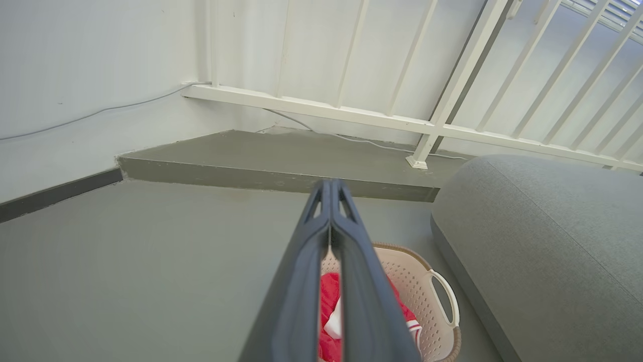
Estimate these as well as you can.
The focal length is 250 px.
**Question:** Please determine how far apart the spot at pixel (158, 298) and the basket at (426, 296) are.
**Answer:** 52.6 cm.

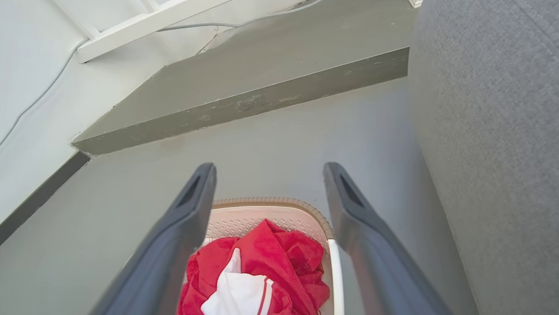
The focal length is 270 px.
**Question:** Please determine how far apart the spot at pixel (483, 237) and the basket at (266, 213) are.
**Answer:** 23.9 cm.

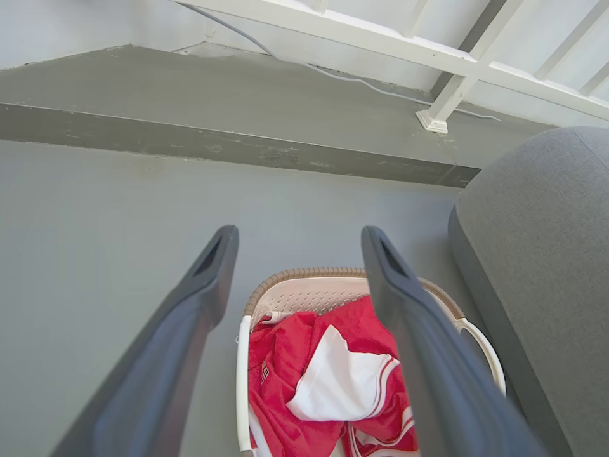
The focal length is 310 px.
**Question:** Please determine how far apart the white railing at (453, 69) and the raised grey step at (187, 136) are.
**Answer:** 58.4 cm.

